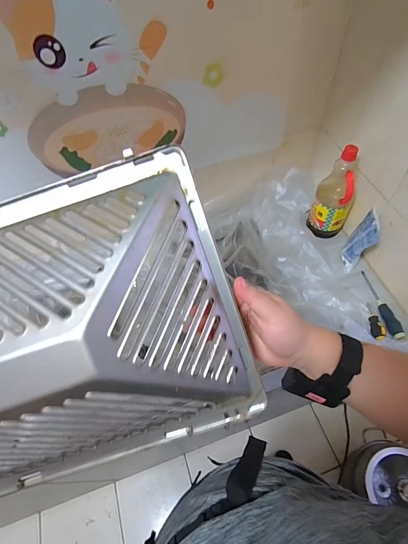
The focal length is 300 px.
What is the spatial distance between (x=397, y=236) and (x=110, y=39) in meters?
0.73

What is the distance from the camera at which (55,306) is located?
257 millimetres

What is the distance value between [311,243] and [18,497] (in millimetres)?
1407

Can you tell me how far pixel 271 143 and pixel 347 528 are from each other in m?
0.90

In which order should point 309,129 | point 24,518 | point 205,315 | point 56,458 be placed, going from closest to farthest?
point 205,315, point 56,458, point 309,129, point 24,518

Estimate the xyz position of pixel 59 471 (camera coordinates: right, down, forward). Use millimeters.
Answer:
(-170, 236, 351)

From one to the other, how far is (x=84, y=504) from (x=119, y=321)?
4.422ft

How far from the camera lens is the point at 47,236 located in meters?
0.29

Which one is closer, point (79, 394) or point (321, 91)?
point (79, 394)

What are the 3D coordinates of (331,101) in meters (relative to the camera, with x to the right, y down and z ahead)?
(0.344, -0.455, 0.828)

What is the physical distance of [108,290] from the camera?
0.855 ft

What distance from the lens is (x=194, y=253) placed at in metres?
0.30

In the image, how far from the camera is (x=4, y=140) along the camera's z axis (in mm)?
677

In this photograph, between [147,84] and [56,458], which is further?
[147,84]

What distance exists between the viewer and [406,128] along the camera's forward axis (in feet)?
2.04

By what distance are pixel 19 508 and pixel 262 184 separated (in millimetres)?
1467

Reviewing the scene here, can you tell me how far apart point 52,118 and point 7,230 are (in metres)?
0.48

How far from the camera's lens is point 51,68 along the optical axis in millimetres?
605

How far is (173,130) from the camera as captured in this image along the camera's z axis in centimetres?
76.9

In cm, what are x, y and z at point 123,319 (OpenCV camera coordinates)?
(-6.9, 4.2, 26.2)

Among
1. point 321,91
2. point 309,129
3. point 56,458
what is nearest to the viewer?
point 56,458

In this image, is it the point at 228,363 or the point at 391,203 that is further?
the point at 391,203

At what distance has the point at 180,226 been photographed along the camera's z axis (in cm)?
29.5
